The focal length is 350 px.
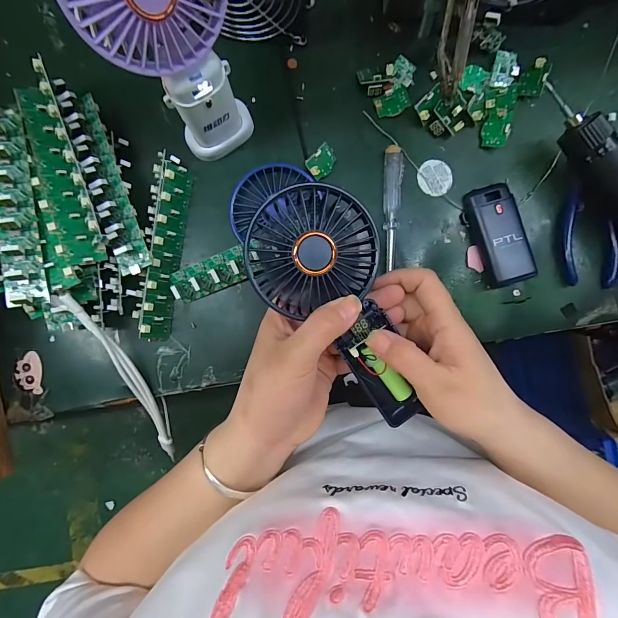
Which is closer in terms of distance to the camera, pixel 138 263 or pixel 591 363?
pixel 138 263

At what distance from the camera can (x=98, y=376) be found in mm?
327

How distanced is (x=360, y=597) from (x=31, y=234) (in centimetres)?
34.1

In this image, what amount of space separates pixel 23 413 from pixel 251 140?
33.6 centimetres

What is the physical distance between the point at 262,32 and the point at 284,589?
0.404 meters

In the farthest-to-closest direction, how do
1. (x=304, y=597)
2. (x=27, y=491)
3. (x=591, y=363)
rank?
(x=27, y=491)
(x=591, y=363)
(x=304, y=597)

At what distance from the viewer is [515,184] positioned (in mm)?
334

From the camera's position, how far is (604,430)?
0.636m

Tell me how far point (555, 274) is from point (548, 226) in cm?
4.6

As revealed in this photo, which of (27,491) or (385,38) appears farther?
(27,491)

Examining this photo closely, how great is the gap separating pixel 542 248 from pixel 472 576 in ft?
0.938

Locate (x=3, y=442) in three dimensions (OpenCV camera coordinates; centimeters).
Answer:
(-27.8, 12.1, 31.6)

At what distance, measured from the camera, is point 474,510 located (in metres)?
0.206

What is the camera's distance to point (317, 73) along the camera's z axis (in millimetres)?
329

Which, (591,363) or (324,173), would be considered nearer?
(324,173)

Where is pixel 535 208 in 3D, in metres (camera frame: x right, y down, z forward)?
(0.216, -0.096, 0.331)

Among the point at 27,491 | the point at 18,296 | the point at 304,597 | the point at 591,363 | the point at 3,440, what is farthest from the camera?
the point at 27,491

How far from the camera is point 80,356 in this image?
12.89 inches

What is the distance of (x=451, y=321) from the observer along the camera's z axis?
0.776 ft

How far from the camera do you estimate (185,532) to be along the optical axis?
0.792ft

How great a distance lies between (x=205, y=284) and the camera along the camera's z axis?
32.4cm

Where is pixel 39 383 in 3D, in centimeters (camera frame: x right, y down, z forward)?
(-25.7, 7.1, 33.1)

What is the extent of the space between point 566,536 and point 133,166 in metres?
0.417
